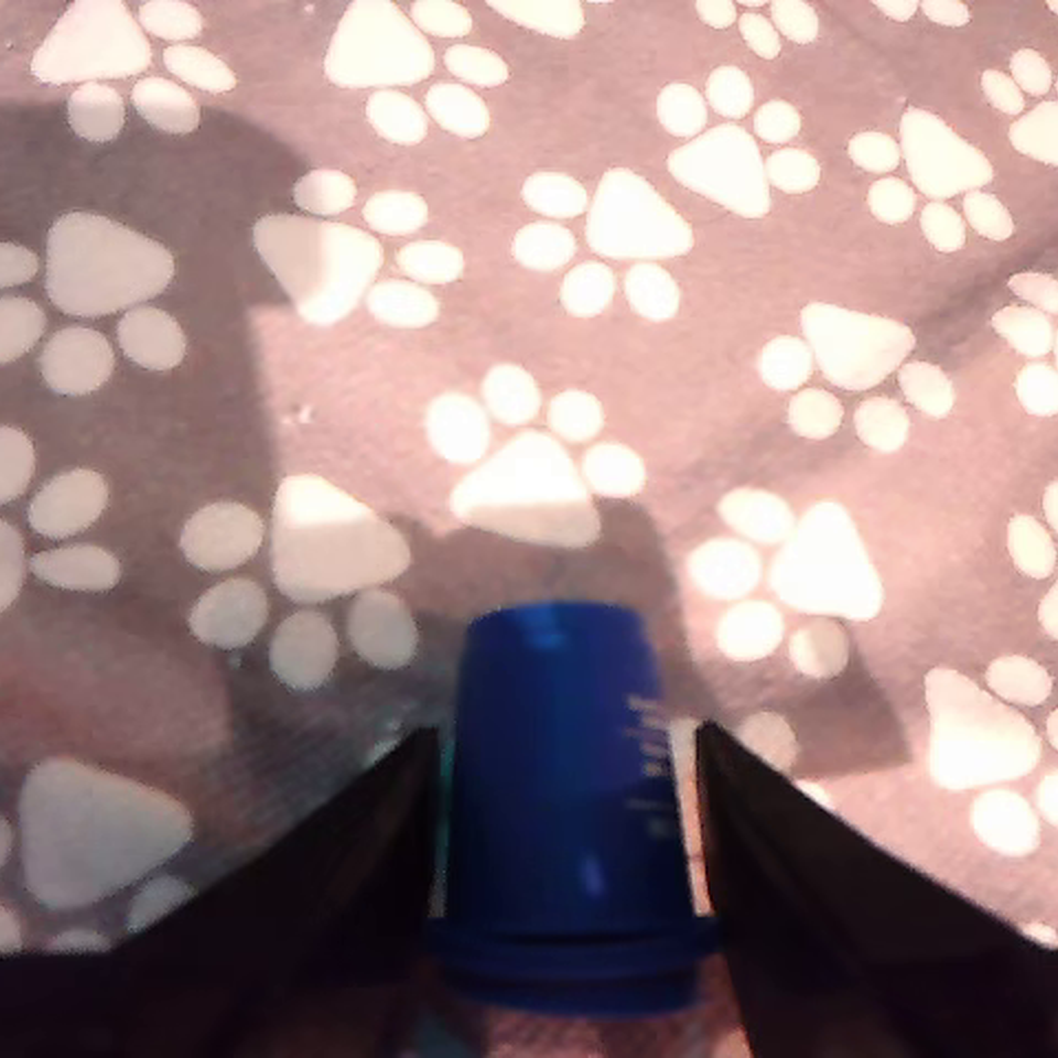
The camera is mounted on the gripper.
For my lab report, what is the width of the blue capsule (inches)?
1.1 inches
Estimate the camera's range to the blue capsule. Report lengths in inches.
4.2 inches
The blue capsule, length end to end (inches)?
1.7 inches
